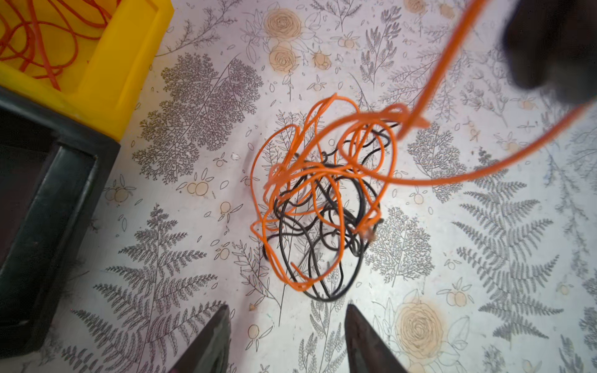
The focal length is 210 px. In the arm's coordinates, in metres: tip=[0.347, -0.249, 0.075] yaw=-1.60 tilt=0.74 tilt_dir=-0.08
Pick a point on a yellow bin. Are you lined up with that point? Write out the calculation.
Yellow bin: at (100, 83)
Going straight down, the gripper lands at: (283, 292)
Offset right in the picture ≈ -0.121 m
Offset up in the picture ≈ 0.128 m
Picture right, in the arm's axes = (cos(yaw), sin(yaw)) = (cos(-1.60), sin(-1.60)) = (-0.029, -1.000)
Picture up, in the arm's axes = (-sin(yaw), cos(yaw)) = (1.000, -0.029)
Move = offset right · picture right + offset up · picture up = -0.121 · (-0.029, -1.000) + 0.128 · (1.000, -0.029) = (0.132, 0.117) m
Target = tip + move = (0.347, -0.249) + (0.132, 0.117) = (0.479, -0.132) m
Length of the move = √(0.132² + 0.117²) = 0.176 m
Lined up (within 0.02 m)? 0.176 ≥ 0.02, so no
